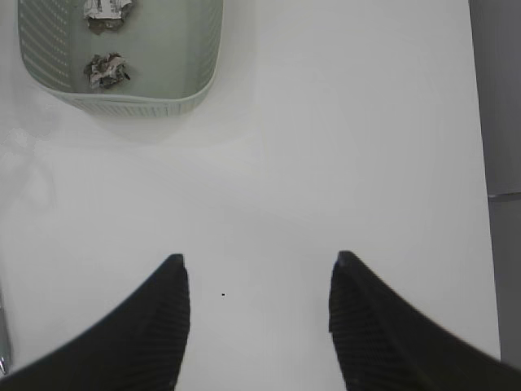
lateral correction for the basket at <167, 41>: Left.
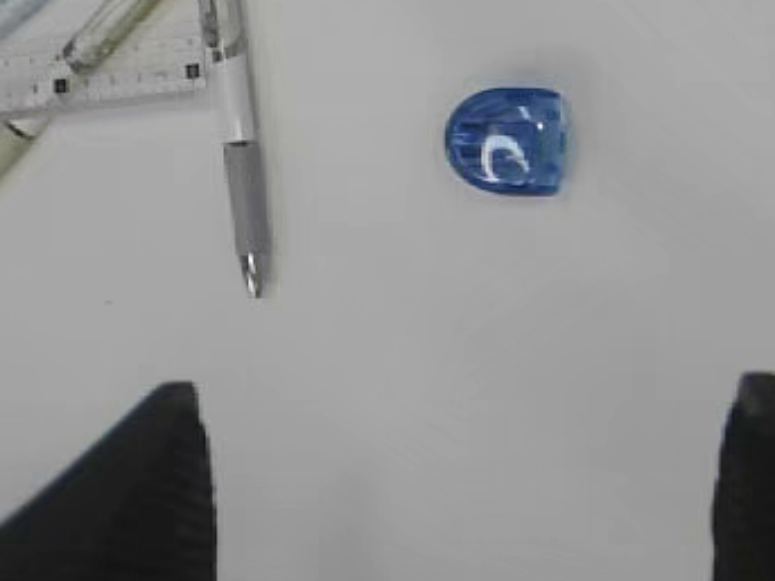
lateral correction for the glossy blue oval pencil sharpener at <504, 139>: Right.
